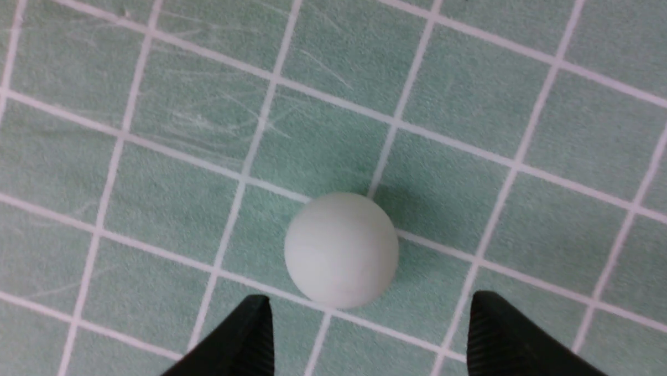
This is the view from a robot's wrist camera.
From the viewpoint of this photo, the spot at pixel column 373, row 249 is 6.5 inches away.
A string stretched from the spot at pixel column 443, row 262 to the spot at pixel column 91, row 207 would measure 5.6 inches.
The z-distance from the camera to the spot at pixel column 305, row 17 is 7.4 inches.
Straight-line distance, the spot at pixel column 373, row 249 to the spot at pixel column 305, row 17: 3.5 inches.
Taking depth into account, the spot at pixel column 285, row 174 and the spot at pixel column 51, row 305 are 4.4 inches apart.
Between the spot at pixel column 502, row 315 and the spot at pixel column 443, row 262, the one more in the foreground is the spot at pixel column 502, row 315.
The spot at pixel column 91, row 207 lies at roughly 8.0 inches from the camera.
